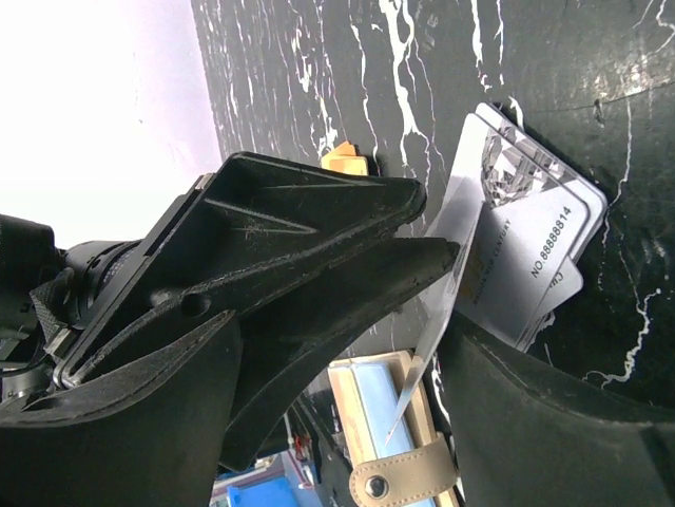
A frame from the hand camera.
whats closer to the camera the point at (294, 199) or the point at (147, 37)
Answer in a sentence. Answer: Weighing the point at (294, 199) against the point at (147, 37) for camera distance, the nearer is the point at (294, 199).
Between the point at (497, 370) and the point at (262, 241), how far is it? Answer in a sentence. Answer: The direct distance between the point at (262, 241) and the point at (497, 370) works out to 0.094 m.
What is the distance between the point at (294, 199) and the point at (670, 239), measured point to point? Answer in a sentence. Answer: distance from the point at (294, 199) to the point at (670, 239) is roughly 0.113 m
